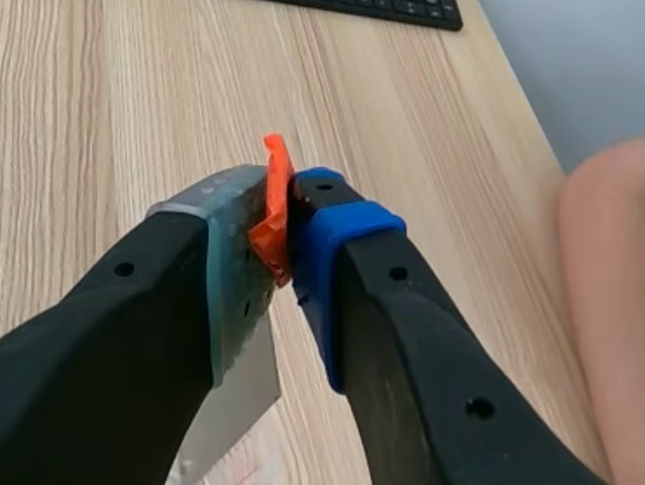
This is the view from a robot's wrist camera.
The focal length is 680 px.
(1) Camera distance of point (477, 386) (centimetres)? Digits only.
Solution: 7.0
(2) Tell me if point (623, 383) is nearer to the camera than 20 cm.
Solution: nope
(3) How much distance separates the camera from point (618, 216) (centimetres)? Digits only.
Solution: 50.3
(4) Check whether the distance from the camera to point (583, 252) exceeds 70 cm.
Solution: nope
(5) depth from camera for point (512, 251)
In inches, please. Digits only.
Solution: 21.0
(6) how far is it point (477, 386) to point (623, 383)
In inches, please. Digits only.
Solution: 17.2
